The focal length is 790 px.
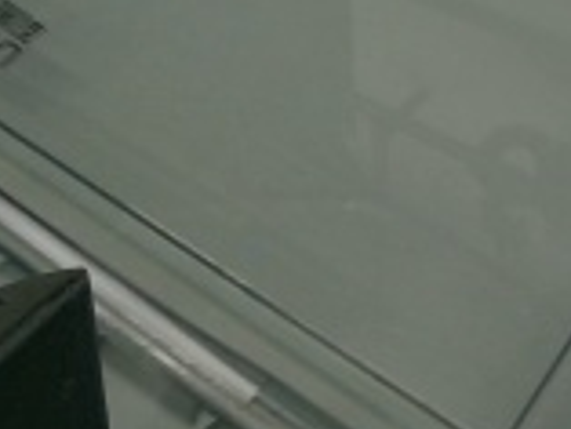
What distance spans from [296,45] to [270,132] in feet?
0.088

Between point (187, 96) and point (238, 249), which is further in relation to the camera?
point (187, 96)

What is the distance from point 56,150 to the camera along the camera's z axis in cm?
18.1

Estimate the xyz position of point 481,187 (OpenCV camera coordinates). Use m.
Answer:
(0.043, -0.006, 0.167)

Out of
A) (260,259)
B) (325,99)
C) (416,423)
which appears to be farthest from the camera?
(325,99)

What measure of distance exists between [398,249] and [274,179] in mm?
32

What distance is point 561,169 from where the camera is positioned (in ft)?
0.543

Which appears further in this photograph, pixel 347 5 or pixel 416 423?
pixel 347 5

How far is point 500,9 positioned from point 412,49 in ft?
0.076

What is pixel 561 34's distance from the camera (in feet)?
0.589

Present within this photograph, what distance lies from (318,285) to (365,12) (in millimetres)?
76

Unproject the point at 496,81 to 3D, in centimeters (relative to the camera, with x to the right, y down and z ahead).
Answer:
(4.9, -3.1, 17.9)

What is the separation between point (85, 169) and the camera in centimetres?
17.8

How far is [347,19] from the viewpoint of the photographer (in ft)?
0.644

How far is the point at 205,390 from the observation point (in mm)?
163

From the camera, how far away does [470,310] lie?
5.89 inches

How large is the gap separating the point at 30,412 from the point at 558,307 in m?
0.103

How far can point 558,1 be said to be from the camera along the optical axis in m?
0.183

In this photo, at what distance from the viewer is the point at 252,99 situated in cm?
18.7

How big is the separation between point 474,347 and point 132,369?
7.3 cm

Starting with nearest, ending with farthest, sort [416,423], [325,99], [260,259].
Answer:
[416,423]
[260,259]
[325,99]

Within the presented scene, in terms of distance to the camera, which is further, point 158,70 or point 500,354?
point 158,70

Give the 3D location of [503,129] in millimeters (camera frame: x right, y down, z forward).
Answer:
(49, -19, 174)
